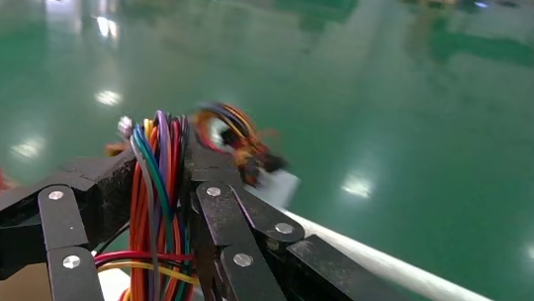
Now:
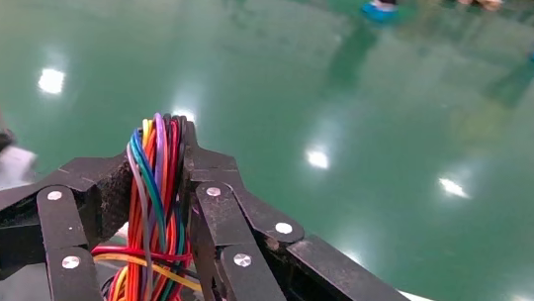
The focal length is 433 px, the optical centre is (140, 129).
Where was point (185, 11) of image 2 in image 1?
[373, 70]
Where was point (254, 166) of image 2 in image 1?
[456, 246]
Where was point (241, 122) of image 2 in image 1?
[439, 193]
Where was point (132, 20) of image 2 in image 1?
[313, 76]
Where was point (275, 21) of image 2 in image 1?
[486, 85]
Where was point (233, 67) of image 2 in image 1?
[430, 133]
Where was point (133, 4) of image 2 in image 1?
[316, 61]
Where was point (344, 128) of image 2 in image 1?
out of view
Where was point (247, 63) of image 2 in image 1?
[448, 130]
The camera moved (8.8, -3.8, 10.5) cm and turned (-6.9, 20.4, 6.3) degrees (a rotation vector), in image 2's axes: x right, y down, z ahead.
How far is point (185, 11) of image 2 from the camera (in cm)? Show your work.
Match in image 1: (373, 70)
Lens distortion: small
Corrected for the turn = (373, 70) rotated by (6.9, -20.4, -6.3) degrees = (194, 10)
Shift in x = 194 - 185 = 9 px, too small to triangulate
Estimated depth ≈ 309.9 cm
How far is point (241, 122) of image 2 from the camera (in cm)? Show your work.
Match in image 1: (439, 193)
Lens distortion: small
Corrected for the turn = (439, 193) rotated by (6.9, -20.4, -6.3) degrees = (250, 114)
Shift in x = 250 - 241 = 9 px, too small to triangulate
Estimated depth ≈ 217.3 cm
